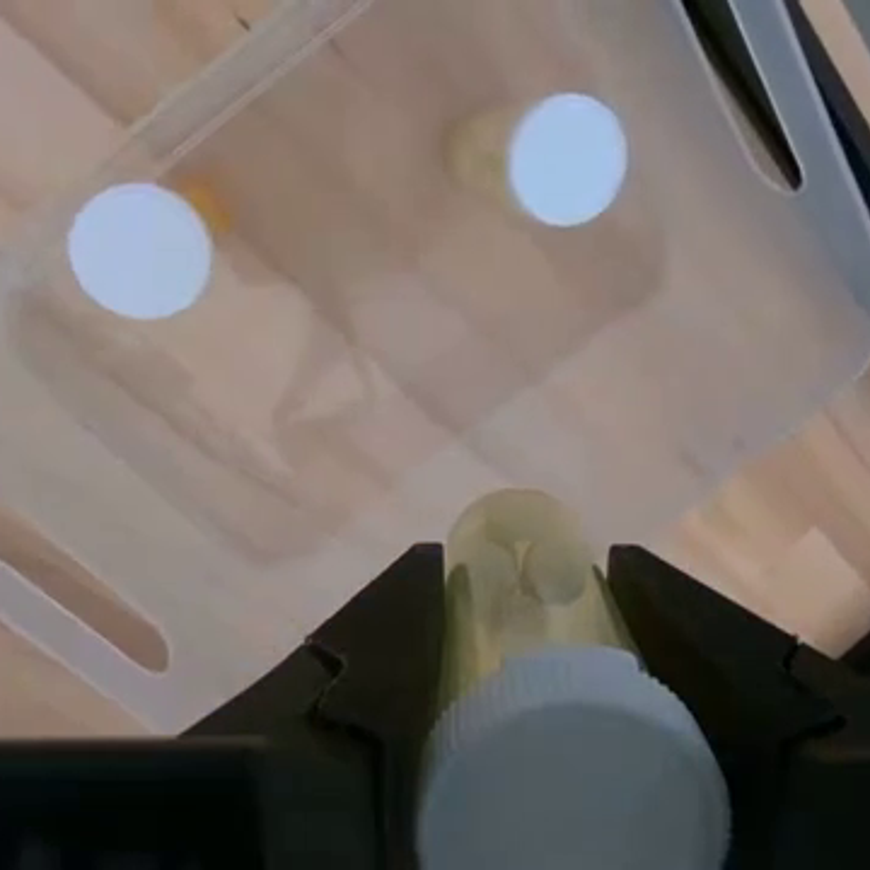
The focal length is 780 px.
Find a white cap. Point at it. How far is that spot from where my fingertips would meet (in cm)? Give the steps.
Where the fingertips would meet: pixel (540, 569), depth ≈ 10.9 cm
White cap: pixel (571, 769), depth ≈ 6.1 cm
Forward = object depth - fingertip depth = 6.1 - 10.9 = -4.8 cm
Right of the fingertips ≈ -0.2 cm
Down from the fingertips ≈ 0.8 cm
Straight-line distance = √(forward² + right² + down²) = √((-4.8)² + (-0.2)² + 0.8²) = 4.9 cm
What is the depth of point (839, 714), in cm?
6.1
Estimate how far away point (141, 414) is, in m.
0.232
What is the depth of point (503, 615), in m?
0.079
